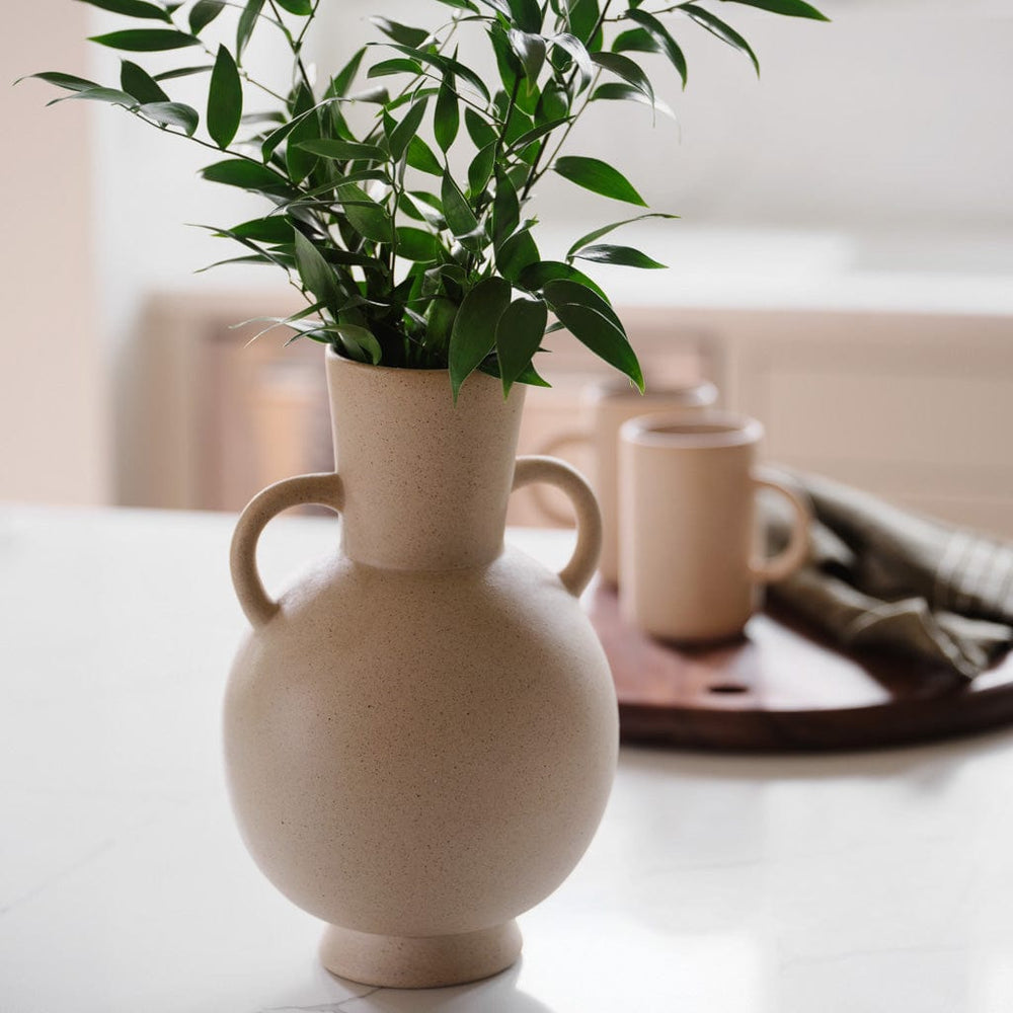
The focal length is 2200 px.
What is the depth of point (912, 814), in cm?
107.5
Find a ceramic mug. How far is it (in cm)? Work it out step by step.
Position in the image: (697, 526)
Opposite edges: (691, 418), (701, 641)
Apparent size = √((701 − 691)² + (641 − 418)²) = 223 px
Real size ≈ 13.1 cm
Distance = focal length × real size / apparent size = 2200 × 13.1 / 223 = 129.2 cm
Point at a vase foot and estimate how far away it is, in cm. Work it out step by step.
Position in the image: (419, 957)
Opposite edges: (320, 957), (519, 953)
Apparent size = √((519 − 320)² + (957 − 953)²) = 199 px
Real size ≈ 8.1 cm
Distance = focal length × real size / apparent size = 2200 × 8.1 / 199 = 89.5 cm
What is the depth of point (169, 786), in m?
1.11
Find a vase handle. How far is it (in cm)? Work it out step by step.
Position in the image: (258, 523)
Opposite edges: (238, 598), (307, 476)
Apparent size = √((307 − 238)² + (598 − 476)²) = 140 px
Real size ≈ 5.6 cm
Distance = focal length × real size / apparent size = 2200 × 5.6 / 140 = 88.0 cm
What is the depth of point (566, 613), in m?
0.88
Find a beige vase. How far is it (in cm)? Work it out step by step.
Position in the image: (417, 691)
Opposite edges: (417, 985), (422, 372)
Apparent size = √((422 − 417)² + (985 − 372)²) = 613 px
Real size ≈ 23.9 cm
Distance = focal length × real size / apparent size = 2200 × 23.9 / 613 = 85.8 cm
